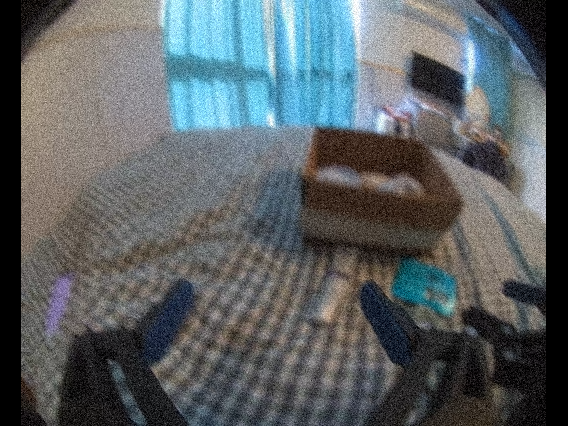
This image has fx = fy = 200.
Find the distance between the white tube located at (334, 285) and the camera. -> 0.212 m
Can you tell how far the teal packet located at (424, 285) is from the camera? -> 0.204 m
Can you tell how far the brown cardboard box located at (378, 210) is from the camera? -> 0.208 m
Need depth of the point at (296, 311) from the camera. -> 0.203 m
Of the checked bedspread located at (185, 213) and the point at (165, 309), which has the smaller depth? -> the point at (165, 309)
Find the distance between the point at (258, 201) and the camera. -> 0.326 m
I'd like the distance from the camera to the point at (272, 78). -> 1.794 m
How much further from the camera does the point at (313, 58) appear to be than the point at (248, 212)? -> 1.332 m
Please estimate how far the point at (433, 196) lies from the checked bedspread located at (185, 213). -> 0.408 m
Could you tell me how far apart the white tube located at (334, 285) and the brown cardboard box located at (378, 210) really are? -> 0.099 m
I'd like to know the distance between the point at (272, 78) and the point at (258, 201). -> 2.139 m
